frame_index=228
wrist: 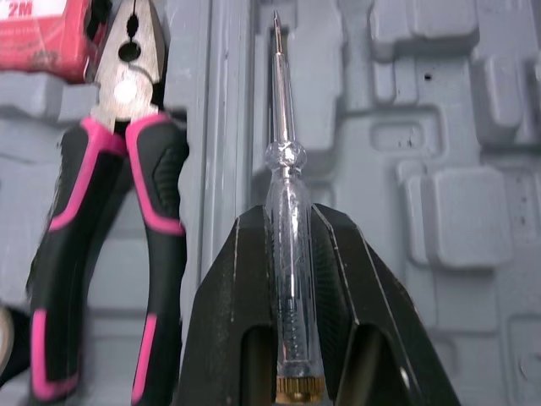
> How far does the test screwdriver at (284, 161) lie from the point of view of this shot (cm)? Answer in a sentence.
I'd estimate 10.8 cm.
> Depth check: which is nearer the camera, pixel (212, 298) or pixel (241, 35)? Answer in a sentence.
That would be pixel (212, 298).
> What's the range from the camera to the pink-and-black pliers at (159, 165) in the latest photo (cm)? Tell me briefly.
Roughly 11.9 cm.
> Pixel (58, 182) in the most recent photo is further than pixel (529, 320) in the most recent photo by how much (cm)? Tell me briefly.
Around 4.2 cm, I think.
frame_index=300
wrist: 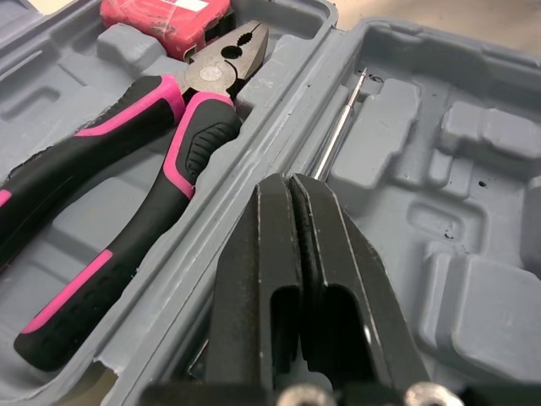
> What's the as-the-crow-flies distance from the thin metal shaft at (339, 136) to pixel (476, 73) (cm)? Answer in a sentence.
I'd say 7.5 cm.
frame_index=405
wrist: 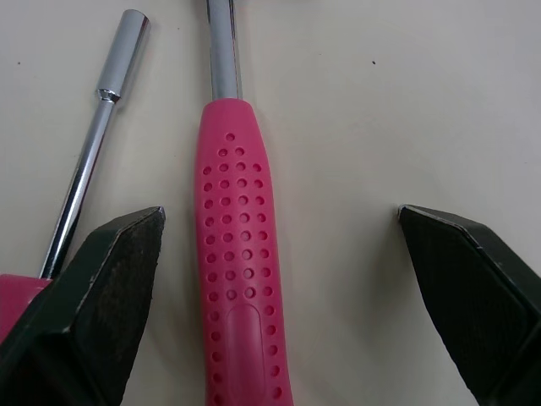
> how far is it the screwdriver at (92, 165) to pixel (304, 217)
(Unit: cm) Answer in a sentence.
My estimate is 6.4 cm.
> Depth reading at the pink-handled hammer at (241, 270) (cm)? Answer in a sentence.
I'd say 8.1 cm.
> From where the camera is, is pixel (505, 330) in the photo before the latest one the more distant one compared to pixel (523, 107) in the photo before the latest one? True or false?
False.
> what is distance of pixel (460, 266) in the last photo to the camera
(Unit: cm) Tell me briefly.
Roughly 7.0 cm.
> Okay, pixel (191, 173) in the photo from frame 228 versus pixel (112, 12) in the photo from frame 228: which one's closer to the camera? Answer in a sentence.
Pixel (191, 173) in the photo from frame 228 is closest.
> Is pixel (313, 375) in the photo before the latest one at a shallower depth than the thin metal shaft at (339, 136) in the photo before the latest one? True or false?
True.
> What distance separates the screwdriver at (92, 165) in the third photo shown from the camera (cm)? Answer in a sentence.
Its depth is about 9.6 cm.
